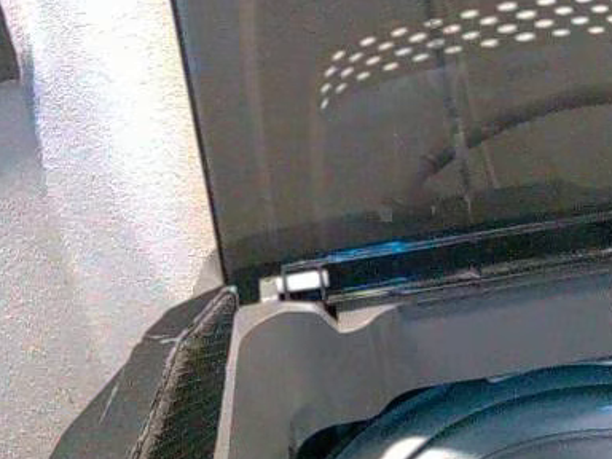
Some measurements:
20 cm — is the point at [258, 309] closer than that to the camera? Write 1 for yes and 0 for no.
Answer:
0
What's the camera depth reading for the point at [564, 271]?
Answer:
About 40.7 cm.
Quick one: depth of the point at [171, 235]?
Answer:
About 64.6 cm.
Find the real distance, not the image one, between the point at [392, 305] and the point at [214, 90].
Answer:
About 17.4 cm.
